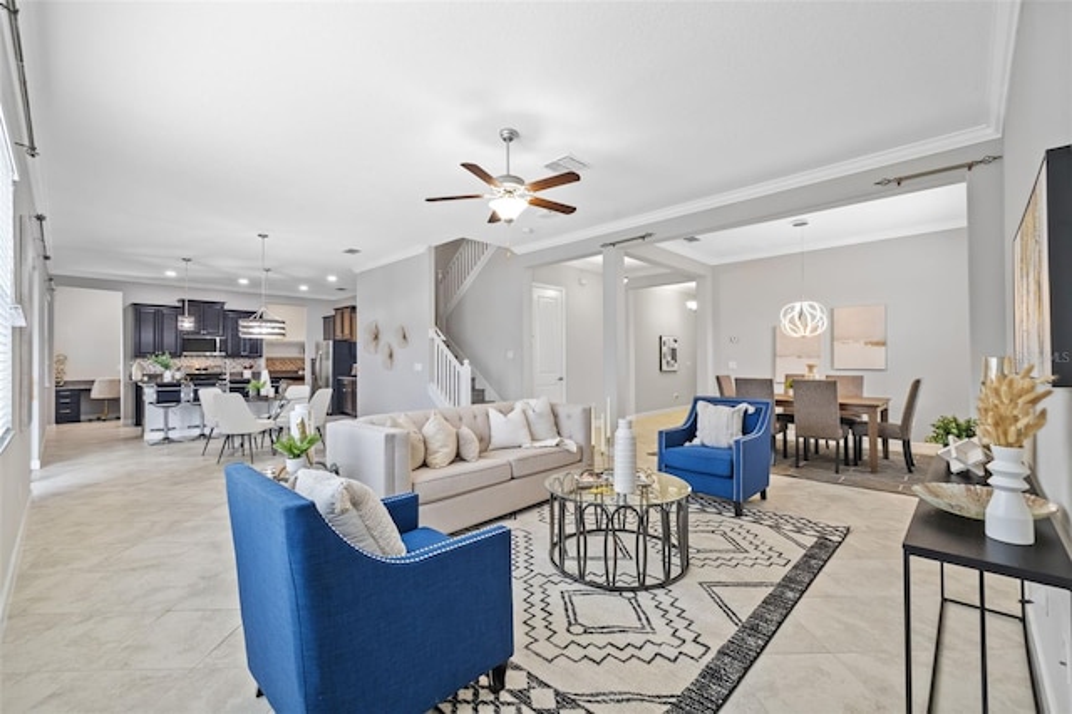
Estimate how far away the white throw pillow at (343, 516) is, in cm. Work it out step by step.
Edge pixels: (308, 468), (399, 557)
Actual size ~ 42.0 cm
Size in the image = sqrt((399 - 308)**2 + (557 - 468)**2) = 127 px
Focal length ~ 490 px
Depth = focal length * actual size / size in the image = 490 * 42.0 / 127 = 162.0 cm
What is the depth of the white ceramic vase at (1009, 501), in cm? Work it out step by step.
Edge pixels: (1009, 447), (1009, 544)
Actual size ~ 27.2 cm
Size in the image = 544 - 447 = 97 px
Depth = focal length * actual size / size in the image = 490 * 27.2 / 97 = 137.4 cm
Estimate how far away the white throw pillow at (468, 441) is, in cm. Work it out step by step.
Edge pixels: (466, 426), (468, 462)
Actual size ~ 27.2 cm
Size in the image = sqrt((468 - 466)**2 + (462 - 426)**2) = 36 px
Depth = focal length * actual size / size in the image = 490 * 27.2 / 36 = 370.2 cm
